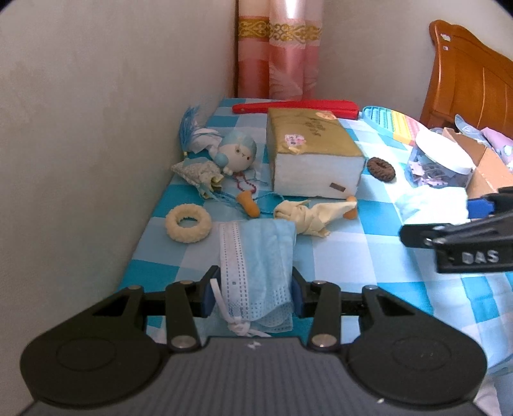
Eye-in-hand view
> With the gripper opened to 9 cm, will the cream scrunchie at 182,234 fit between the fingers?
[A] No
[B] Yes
B
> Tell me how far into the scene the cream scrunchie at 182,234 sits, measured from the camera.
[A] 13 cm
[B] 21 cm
B
